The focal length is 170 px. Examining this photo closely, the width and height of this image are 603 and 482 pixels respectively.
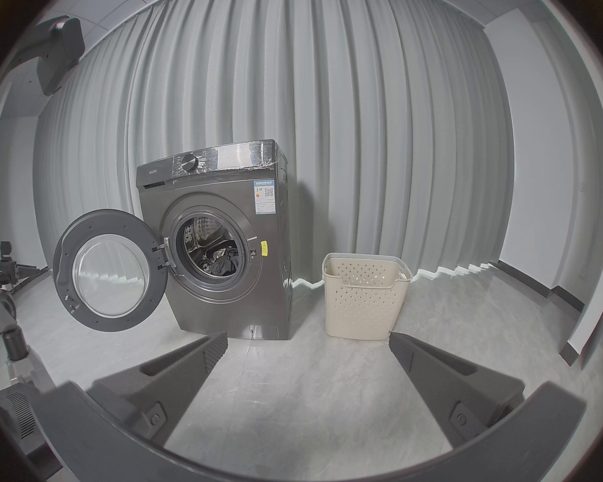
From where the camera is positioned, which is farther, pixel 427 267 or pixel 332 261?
pixel 427 267

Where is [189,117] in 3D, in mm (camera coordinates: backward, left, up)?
(-865, 720, 802)

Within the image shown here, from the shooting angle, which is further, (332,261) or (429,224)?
(429,224)

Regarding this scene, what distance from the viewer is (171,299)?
2.268 ft

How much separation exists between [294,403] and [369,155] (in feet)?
4.30

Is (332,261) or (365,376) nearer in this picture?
(365,376)

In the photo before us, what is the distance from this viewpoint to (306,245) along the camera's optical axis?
1171mm

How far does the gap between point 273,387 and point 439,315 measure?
0.98 m

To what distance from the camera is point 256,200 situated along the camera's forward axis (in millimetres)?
549

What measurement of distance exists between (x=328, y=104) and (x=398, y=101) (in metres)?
0.47

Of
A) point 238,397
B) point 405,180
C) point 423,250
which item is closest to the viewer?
point 238,397

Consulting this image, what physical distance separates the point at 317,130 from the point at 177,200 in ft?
2.73

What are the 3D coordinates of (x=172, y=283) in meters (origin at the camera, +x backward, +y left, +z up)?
(-0.662, 0.578, -0.188)

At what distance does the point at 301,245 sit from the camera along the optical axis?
1175mm

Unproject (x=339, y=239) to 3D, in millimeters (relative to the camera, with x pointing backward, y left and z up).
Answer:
(-1177, -257, 12)

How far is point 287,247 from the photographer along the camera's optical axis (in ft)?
2.56

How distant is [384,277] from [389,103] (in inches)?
43.21

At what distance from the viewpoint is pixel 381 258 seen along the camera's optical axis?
841 millimetres

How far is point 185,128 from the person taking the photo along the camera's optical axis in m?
0.90

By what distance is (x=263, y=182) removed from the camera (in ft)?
1.74

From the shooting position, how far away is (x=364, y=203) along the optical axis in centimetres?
109.1

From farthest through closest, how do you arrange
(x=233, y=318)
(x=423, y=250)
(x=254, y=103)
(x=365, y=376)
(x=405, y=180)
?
(x=423, y=250), (x=405, y=180), (x=254, y=103), (x=233, y=318), (x=365, y=376)

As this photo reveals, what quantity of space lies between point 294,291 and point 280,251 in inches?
25.45
